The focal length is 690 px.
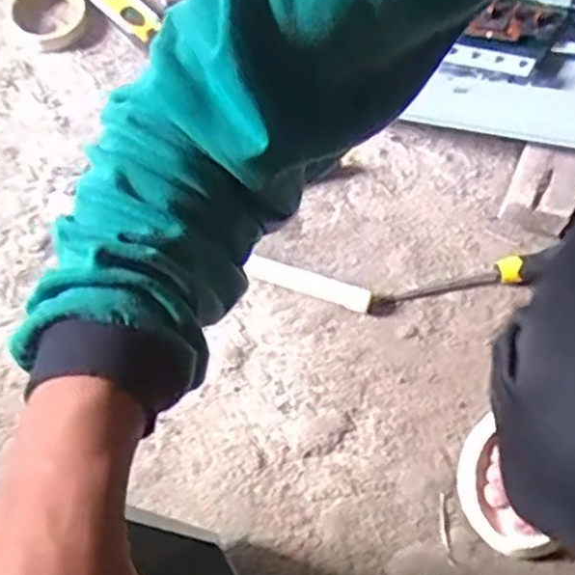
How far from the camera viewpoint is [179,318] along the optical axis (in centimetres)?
29.3

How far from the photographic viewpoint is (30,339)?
0.924 feet

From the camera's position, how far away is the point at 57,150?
0.745m

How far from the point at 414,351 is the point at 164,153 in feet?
1.320

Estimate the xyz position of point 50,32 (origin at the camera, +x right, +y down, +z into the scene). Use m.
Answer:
(-0.266, -0.286, 0.803)

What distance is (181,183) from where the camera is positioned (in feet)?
1.000

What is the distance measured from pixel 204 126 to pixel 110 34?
564mm

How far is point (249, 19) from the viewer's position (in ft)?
0.932

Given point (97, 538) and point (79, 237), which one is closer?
point (97, 538)

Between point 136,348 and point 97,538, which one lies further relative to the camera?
point 136,348

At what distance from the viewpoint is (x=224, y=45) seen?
0.931ft

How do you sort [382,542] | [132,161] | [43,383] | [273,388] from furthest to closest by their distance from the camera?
[273,388], [382,542], [132,161], [43,383]

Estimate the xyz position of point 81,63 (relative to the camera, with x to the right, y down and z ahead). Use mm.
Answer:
(-227, -247, 786)

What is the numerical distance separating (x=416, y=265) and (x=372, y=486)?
0.225 m

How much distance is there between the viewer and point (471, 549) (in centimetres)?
56.1

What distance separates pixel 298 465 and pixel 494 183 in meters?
0.361

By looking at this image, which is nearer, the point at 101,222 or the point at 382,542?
the point at 101,222

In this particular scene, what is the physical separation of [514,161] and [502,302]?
16.7 centimetres

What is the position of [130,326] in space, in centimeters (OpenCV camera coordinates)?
(-6.2, 1.6, 27.3)

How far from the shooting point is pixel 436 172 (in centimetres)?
73.0

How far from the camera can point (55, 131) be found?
2.480ft

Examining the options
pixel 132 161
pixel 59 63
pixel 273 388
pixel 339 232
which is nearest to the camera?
pixel 132 161

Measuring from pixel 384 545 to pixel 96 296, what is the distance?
15.49 inches
